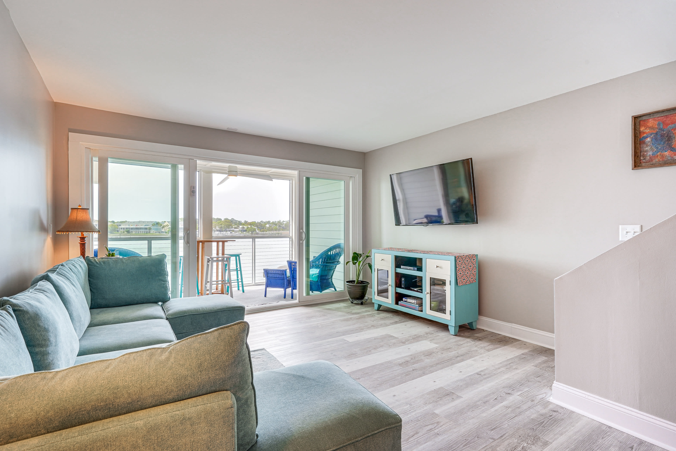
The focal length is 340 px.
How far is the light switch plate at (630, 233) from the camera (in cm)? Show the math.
Edges: (619, 231), (641, 231)
Real size ≈ 17.4 cm
Size in the image = 641 - 619 = 22 px
Depth = focal length * real size / size in the image = 340 * 17.4 / 22 = 268.9 cm
